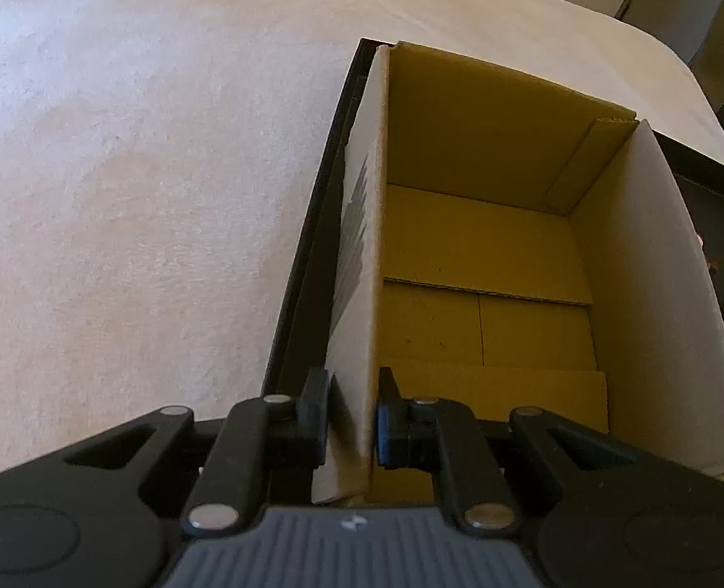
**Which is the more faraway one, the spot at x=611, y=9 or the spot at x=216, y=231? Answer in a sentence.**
The spot at x=611, y=9 is further away.

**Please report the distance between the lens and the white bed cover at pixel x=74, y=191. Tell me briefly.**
24.0 cm or so.

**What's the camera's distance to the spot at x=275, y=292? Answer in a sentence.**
It's about 23.4 cm away.

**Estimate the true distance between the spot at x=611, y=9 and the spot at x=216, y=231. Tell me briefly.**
Approximately 168.1 cm.

